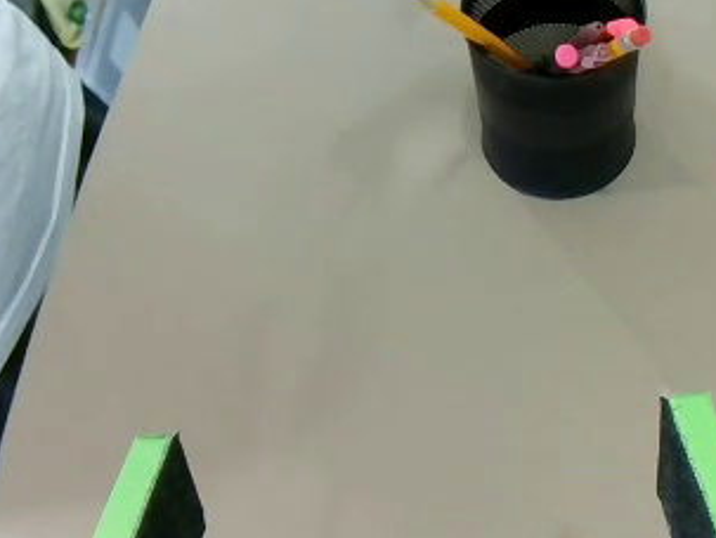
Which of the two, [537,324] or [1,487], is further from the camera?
[1,487]

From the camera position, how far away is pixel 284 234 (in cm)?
45.4

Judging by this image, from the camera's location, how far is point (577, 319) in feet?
1.299

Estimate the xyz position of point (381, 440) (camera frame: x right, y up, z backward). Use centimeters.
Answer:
(1.0, -8.0, -39.4)

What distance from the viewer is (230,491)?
399mm

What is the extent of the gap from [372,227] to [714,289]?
0.176 metres

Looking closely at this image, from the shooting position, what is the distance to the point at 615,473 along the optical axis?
36.1 centimetres

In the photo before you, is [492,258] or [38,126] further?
[38,126]

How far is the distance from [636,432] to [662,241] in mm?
98

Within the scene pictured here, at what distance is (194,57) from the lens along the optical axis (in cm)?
52.7

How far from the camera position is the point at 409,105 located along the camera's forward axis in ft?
1.552

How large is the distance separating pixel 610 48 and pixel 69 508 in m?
0.339

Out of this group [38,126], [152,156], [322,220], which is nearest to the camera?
[322,220]

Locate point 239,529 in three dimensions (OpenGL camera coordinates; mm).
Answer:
(-56, -123, -390)

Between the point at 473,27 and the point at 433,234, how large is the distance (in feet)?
0.391

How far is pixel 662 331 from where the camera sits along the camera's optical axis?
0.383 metres

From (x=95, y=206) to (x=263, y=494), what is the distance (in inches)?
8.08

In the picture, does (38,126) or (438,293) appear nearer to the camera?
(438,293)

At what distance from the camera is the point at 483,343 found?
40.3 centimetres

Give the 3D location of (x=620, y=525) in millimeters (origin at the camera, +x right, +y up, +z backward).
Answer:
(112, -113, -350)

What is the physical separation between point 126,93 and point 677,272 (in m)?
0.351

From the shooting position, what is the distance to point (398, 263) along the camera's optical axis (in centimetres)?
43.1

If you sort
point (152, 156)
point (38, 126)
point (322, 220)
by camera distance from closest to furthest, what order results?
point (322, 220) < point (152, 156) < point (38, 126)
